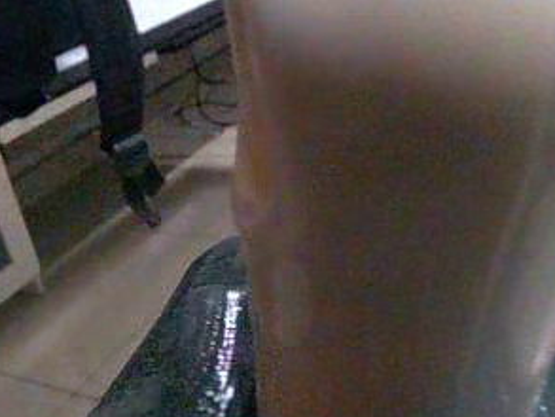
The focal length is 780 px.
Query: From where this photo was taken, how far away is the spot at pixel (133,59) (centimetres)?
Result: Maybe 58.9 cm.
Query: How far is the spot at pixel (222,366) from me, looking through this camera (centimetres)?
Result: It's about 6.3 cm away.
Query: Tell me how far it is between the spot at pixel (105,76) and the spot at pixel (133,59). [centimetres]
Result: They're about 2.6 cm apart.
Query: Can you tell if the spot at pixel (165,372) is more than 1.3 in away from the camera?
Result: Yes
